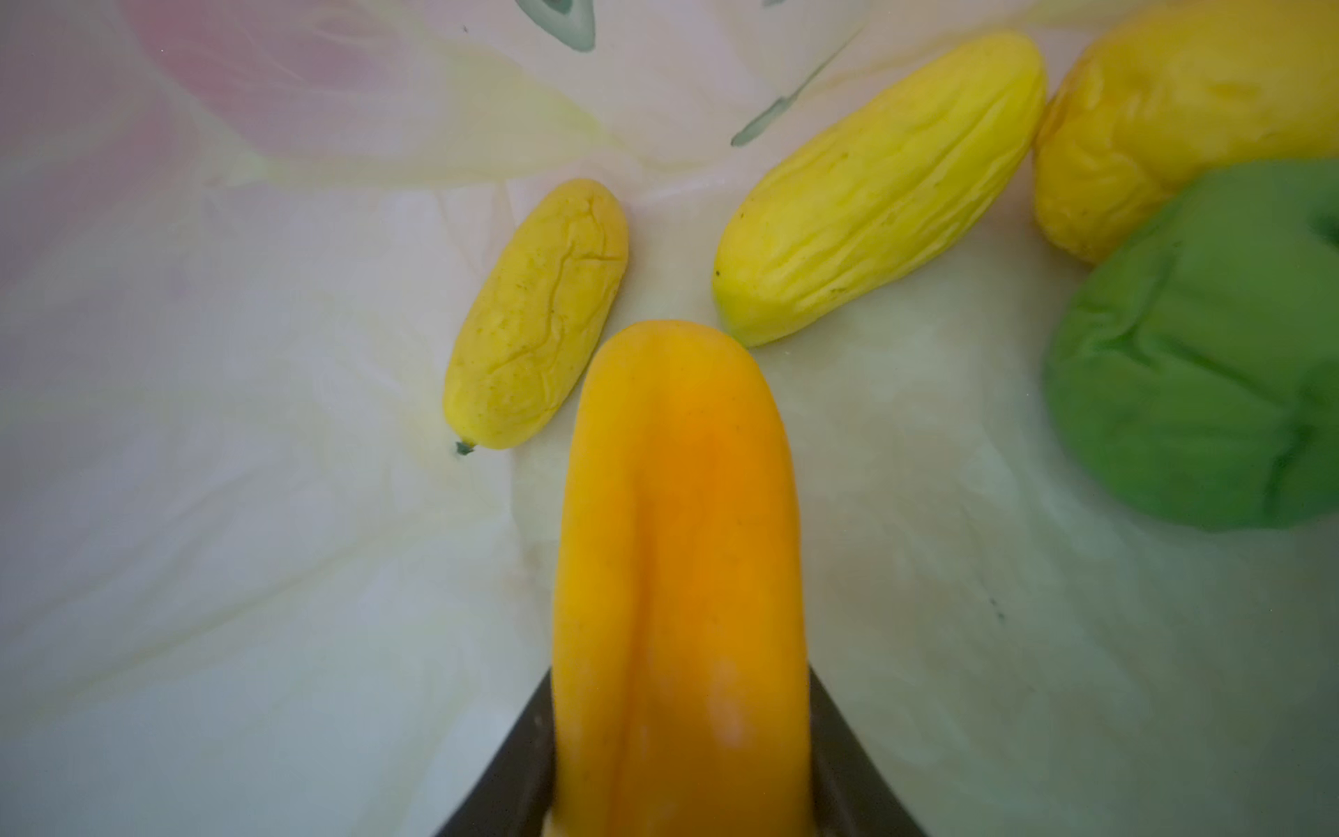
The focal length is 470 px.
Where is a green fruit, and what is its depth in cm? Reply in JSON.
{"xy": [1194, 347], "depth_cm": 9.2}
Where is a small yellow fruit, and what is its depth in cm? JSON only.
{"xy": [535, 319], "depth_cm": 16.4}
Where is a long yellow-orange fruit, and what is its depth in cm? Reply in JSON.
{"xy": [673, 545], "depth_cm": 7.1}
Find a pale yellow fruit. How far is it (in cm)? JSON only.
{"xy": [875, 189], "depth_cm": 14.2}
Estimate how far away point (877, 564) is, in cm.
14.7
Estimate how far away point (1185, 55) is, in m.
0.111
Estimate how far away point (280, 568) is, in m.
0.219
